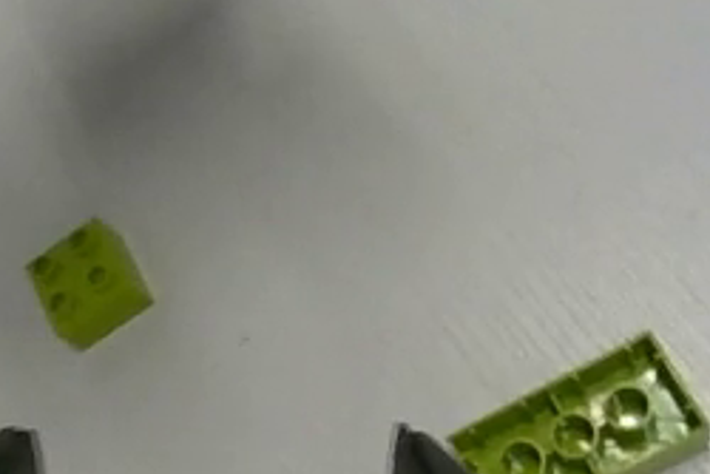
Prompt: right or left: where does the plate at (583, 430) have to go to get to the cube at (92, 279)?
Response: left

Prompt: Is the cube at (92, 279) wider than a width of 5.9 cm?
Response: no

Prompt: Which way does the cube at (92, 279) have to go in the picture to reach the plate at (583, 430)? Up or down?
Response: down

